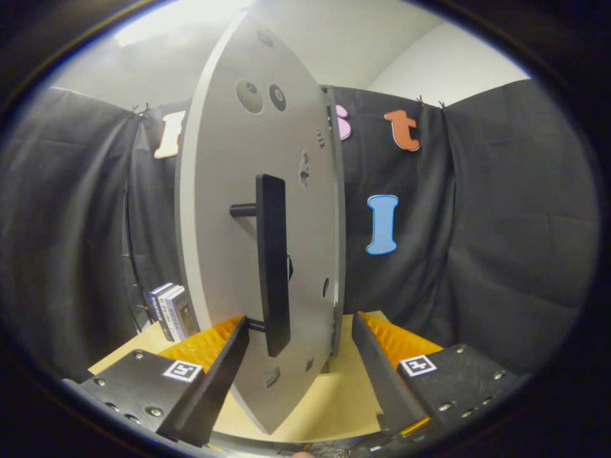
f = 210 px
distance camera to the spot at x=380, y=235	92.8 cm
distance the spot at x=151, y=300 to the spot at x=339, y=207	73.3 cm
the spot at x=151, y=300 z distance from camera	56.5 cm
the spot at x=186, y=345–the spot at x=380, y=235 distance	94.1 cm
